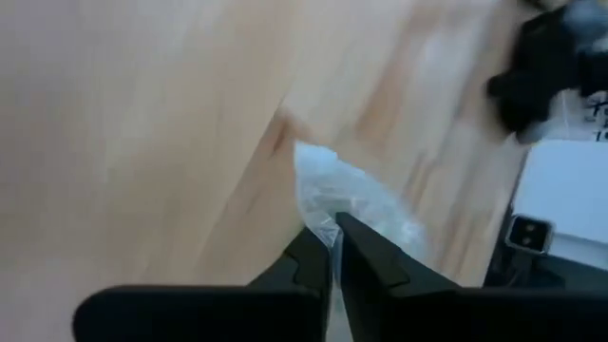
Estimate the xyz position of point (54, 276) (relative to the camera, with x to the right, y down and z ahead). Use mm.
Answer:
(-80, 33, 97)

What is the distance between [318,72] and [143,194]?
0.101 meters

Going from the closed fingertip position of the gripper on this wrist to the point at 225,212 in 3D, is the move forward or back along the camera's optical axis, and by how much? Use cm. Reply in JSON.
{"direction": "forward", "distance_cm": 2.6}

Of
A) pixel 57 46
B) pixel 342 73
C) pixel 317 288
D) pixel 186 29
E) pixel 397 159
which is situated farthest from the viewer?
pixel 397 159

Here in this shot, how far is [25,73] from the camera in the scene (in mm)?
85

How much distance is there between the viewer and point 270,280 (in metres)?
0.060

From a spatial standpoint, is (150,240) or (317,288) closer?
(317,288)

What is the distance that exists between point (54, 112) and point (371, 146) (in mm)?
161

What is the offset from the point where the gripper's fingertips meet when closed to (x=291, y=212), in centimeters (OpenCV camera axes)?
(-1.8, 0.1, 5.1)

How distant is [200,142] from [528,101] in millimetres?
347

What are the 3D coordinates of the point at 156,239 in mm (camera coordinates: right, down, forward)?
(-57, 25, 117)

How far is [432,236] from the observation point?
285 mm

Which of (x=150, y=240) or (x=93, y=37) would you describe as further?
(x=150, y=240)

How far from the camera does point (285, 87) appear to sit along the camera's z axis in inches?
5.78

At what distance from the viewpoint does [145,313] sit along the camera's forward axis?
1.35 inches

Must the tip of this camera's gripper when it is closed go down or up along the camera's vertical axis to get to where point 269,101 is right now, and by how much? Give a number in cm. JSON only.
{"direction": "up", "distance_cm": 5.2}

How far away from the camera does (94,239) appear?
4.04 inches

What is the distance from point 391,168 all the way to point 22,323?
20.1cm

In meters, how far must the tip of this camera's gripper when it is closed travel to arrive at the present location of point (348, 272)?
0.027

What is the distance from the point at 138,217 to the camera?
111 mm

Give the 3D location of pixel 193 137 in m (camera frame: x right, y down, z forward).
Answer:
(-0.044, -0.014, 0.120)

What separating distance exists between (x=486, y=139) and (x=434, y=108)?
0.134 m

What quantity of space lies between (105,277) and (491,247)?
451mm

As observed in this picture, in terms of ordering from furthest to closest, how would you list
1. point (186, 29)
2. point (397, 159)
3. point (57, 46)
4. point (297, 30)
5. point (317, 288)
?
point (397, 159)
point (297, 30)
point (186, 29)
point (57, 46)
point (317, 288)

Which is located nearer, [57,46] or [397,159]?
[57,46]

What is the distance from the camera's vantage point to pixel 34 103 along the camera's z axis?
8.8cm

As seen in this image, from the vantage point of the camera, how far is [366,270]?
7.0 centimetres
